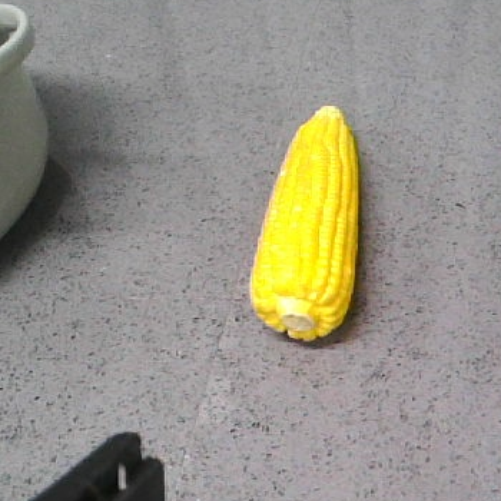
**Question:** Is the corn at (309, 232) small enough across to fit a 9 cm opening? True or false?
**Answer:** true

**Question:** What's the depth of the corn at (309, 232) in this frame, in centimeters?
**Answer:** 35.4

